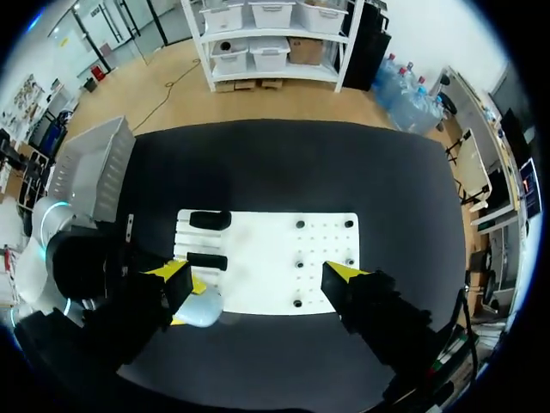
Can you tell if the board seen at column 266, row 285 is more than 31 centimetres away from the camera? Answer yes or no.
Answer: No.
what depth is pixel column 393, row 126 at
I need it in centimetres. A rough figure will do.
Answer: 124 centimetres.
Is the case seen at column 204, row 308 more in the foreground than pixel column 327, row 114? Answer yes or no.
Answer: Yes.
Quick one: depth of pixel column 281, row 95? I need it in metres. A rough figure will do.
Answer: 1.36 metres.
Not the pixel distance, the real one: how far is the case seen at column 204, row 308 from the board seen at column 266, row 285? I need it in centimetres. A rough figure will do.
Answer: 14 centimetres.
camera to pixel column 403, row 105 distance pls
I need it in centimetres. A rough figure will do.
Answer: 101 centimetres.
